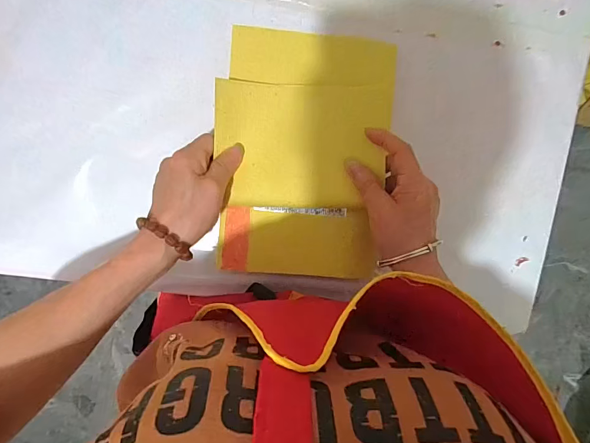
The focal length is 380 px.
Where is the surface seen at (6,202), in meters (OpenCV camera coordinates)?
(-0.290, -0.019, 0.386)

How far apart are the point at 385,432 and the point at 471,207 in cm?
32.1

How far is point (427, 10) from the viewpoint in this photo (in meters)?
0.38

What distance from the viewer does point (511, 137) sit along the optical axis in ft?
1.34

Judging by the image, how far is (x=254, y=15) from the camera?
14.69 inches

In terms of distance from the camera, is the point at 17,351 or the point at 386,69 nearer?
the point at 17,351

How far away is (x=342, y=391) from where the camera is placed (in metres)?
0.18

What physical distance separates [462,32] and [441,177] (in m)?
0.15

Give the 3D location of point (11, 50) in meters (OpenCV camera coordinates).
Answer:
(-0.272, -0.164, 0.368)

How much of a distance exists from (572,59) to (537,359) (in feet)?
4.61

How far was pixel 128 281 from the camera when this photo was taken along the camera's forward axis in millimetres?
285

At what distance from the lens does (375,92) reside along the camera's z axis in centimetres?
35.3

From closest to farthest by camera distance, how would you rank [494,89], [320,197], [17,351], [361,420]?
[361,420], [17,351], [320,197], [494,89]

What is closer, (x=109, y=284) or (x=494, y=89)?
(x=109, y=284)

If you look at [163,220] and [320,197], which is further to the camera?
[320,197]

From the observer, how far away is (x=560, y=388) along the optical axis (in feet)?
4.79

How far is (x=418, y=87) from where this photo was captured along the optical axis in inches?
15.76

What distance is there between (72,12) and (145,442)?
38.7cm

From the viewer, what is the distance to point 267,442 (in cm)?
14.4

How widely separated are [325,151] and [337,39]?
0.345ft

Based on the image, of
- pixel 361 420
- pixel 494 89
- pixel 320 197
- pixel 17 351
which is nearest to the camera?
pixel 361 420

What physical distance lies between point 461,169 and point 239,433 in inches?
14.22

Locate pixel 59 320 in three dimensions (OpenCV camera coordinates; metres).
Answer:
(-0.165, 0.069, 0.268)
